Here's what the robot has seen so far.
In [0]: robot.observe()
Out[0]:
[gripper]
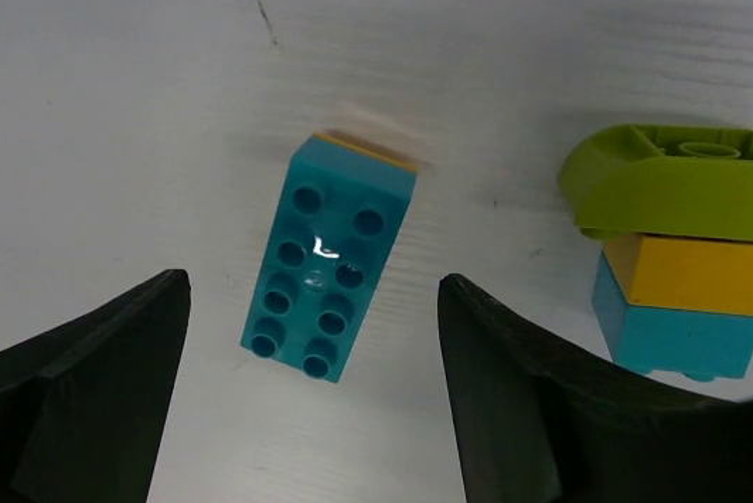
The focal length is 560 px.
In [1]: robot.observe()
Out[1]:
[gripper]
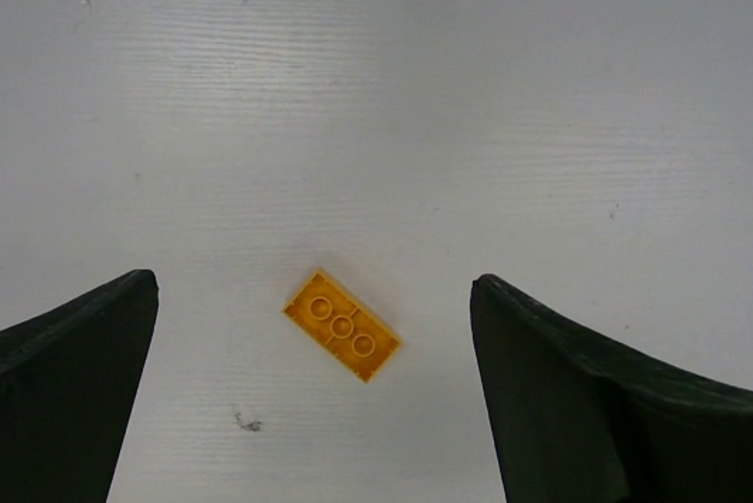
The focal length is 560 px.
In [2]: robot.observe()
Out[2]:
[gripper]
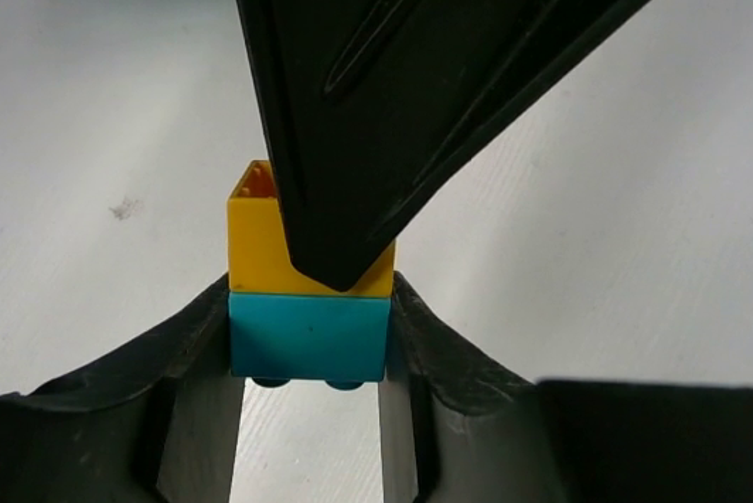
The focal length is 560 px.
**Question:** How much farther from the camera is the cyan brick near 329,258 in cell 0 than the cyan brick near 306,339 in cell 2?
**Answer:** 31 mm.

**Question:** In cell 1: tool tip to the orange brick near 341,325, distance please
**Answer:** Approximately 169 mm.

